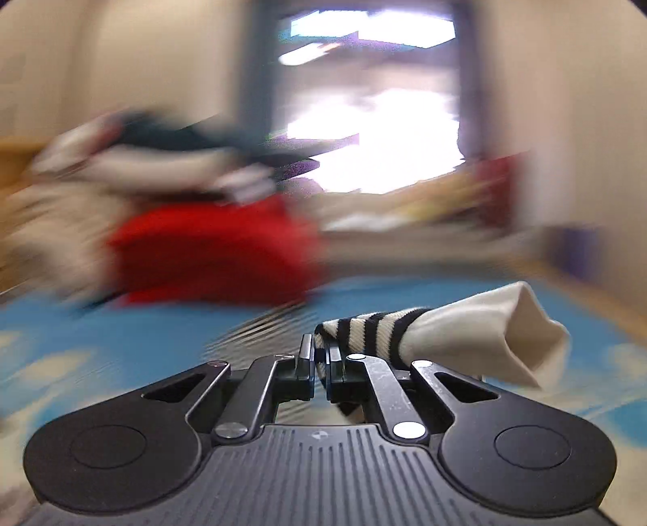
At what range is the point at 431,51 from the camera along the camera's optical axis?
5.703 feet

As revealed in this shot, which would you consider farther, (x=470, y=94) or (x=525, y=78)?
(x=470, y=94)

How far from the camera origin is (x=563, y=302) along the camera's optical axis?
27.07 inches

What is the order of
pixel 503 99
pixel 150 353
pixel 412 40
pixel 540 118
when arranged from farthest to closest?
pixel 412 40
pixel 503 99
pixel 540 118
pixel 150 353

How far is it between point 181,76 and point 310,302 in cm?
119.2

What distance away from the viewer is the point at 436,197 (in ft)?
4.182

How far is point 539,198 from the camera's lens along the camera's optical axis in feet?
3.716

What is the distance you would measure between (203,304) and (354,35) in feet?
7.182

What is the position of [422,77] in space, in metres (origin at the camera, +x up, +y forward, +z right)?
(1.446, 1.827, 0.764)

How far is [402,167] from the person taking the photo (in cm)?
200.3

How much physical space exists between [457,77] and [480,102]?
23.3cm

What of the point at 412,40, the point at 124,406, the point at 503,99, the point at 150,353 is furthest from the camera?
the point at 412,40

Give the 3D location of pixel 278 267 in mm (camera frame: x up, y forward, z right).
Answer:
(12, 737, -102)

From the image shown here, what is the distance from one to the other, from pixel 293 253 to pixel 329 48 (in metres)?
1.955

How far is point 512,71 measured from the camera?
3.619ft

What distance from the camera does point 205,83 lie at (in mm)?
1119

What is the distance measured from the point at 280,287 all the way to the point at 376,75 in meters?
1.918

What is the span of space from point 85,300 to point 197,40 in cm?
123.4

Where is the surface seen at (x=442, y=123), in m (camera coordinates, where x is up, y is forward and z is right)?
(0.986, 1.720, 0.817)

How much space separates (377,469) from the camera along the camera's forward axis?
46mm

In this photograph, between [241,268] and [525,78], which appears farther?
[525,78]

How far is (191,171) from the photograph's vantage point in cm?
77.3

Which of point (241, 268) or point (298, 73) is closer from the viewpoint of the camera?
point (241, 268)
